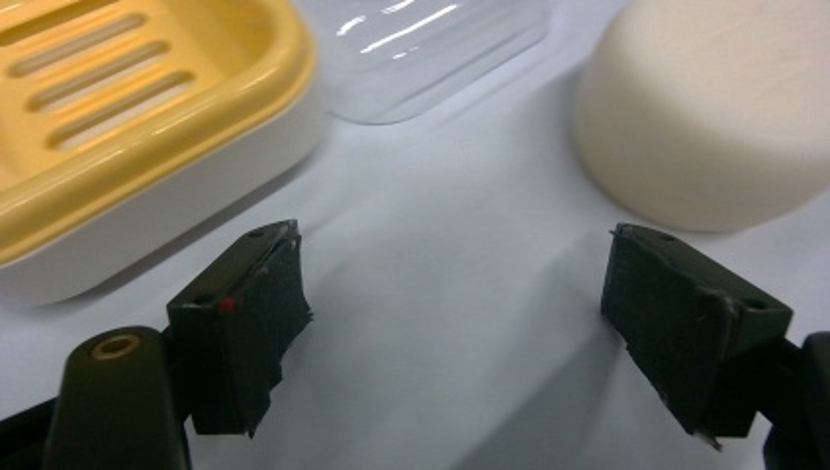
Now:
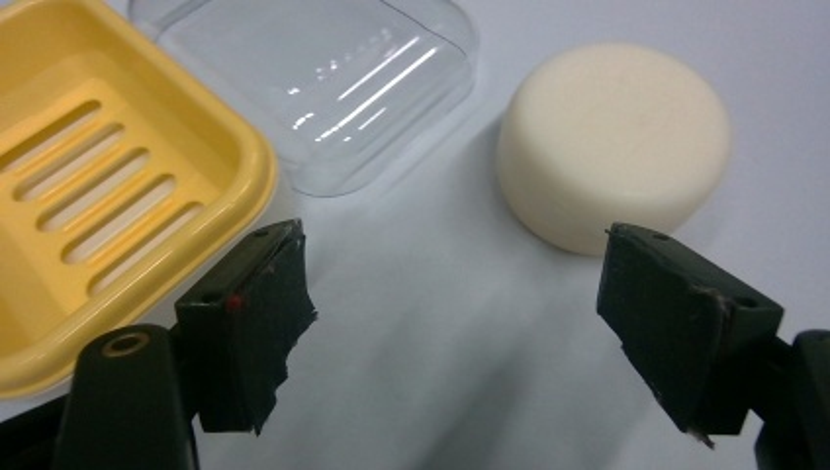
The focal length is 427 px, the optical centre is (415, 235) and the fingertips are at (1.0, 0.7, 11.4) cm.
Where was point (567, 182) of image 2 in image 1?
[678, 116]
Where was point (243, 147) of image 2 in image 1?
[276, 28]
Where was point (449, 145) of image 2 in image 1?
[516, 88]
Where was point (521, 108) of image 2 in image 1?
[625, 26]
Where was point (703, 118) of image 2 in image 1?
out of view
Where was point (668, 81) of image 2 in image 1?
[815, 17]
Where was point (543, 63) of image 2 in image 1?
out of view
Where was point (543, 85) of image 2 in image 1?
[657, 4]
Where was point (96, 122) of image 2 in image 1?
[118, 8]
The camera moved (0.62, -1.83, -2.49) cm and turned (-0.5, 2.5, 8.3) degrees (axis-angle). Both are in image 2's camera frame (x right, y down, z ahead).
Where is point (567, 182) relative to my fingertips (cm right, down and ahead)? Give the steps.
In image 1: (678, 116)
Lens distortion: small
Corrected for the turn = (678, 116) rotated by (0.5, -2.5, -8.3) degrees = (634, 80)
Disparity in y = 80 - 182 = -102 px
Pixels from centre = 80 - 235 = -155 px
Depth = (focal length * move down - pixels from centre * move ahead) / disparity = (427 * (-1.83) - (-155) * (-2.49)) / (-102) = (-781.41 - 385.95) / (-102) = -1167.36 / (-102) = 11.4 cm
Right of the camera = (x - centre x) * depth / focal length = (567 - 415) * 11.4 / 427 = 4.1 cm
Down from the camera = (y - centre y) * depth / focal length = (182 - 235) * 11.4 / 427 = -1.4 cm
Offset = (right, down, depth) - fingertips = (4.1, -1.4, 11.4) - (1.0, 0.7, 11.4) = (3.1, -2.1, 0.0) cm
Would the fingertips close on that exact spot? no
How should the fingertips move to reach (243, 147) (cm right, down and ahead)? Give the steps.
In image 1: (276, 28)
Lens distortion: small
Corrected for the turn = (276, 28) rotated by (0.5, -2.5, -8.3) degrees = (225, 44)
Disparity in y = 44 - 147 = -103 px
Pixels from centre = 44 - 235 = -191 px
Depth = (focal length * move down - pixels from centre * move ahead) / disparity = (427 * (-1.83) - (-191) * (-2.49)) / (-103) = (-781.41 - 475.59) / (-103) = -1257 / (-103) = 12.2 cm
Right of the camera = (x - centre x) * depth / focal length = (243 - 415) * 12.2 / 427 = -4.9 cm
Down from the camera = (y - centre y) * depth / focal length = (147 - 235) * 12.2 / 427 = -2.5 cm
Offset = (right, down, depth) - fingertips = (-4.9, -2.5, 12.2) - (1.0, 0.7, 11.4) = (-5.9, -3.2, 0.8) cm
Would the fingertips close on that exact spot? no
